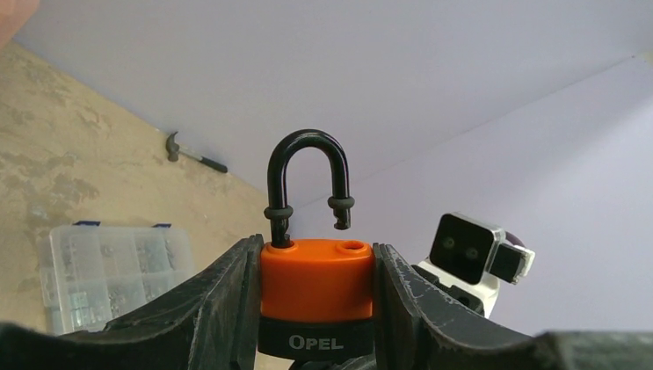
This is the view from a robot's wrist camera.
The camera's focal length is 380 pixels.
| 3D dist the surface at 51,276 to the surface at 234,331 | 419 millimeters |
| far object the surface at 479,262 vs the surface at 234,331 | the surface at 479,262 |
| range to the surface at 183,53 | 596 millimeters |
